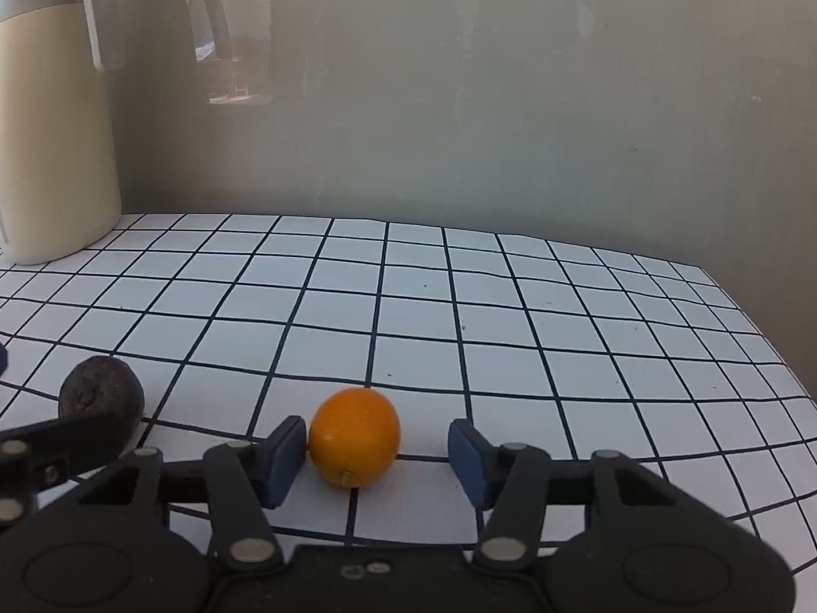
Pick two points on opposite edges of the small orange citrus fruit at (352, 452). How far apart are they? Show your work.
True size ≈ 3.1 cm
Edges: (350, 488), (357, 387)
Size in pixels = √((357 − 350)² + (488 − 387)²) = 101 px
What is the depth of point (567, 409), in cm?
18.3
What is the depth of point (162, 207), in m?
0.397
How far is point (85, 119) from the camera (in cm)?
24.3
